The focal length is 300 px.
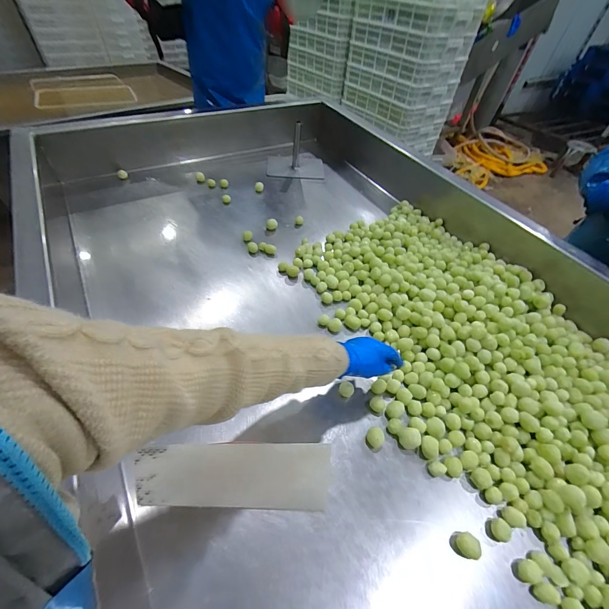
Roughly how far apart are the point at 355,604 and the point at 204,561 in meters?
0.219

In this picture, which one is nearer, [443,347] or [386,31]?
[443,347]

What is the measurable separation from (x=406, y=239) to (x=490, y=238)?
23.3 centimetres

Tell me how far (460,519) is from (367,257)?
1.904 feet

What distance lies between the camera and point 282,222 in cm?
94.4

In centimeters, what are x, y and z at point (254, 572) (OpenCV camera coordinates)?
(-7.0, 38.1, 42.9)

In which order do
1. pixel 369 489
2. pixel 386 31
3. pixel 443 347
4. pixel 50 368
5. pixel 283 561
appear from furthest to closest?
pixel 386 31 > pixel 443 347 > pixel 369 489 > pixel 283 561 > pixel 50 368

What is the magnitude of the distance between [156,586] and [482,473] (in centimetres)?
51.9

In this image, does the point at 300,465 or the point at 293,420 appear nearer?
the point at 300,465

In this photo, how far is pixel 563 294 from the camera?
2.490 ft

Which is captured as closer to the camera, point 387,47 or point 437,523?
point 437,523

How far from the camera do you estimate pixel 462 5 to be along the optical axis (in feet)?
4.538

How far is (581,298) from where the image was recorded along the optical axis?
0.742 metres

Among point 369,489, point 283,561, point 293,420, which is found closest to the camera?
point 283,561

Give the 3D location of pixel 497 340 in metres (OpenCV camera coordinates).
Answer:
(0.414, 0.078, 0.648)

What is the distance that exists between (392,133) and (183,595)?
2.095 meters

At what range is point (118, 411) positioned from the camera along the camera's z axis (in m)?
0.198

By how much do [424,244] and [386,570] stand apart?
0.761m

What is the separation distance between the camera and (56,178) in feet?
3.117

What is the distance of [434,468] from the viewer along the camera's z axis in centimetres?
51.6

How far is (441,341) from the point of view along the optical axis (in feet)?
2.139

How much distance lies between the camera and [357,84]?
190.5 cm

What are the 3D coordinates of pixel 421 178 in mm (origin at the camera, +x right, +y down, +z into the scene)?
(511, -547, 1318)
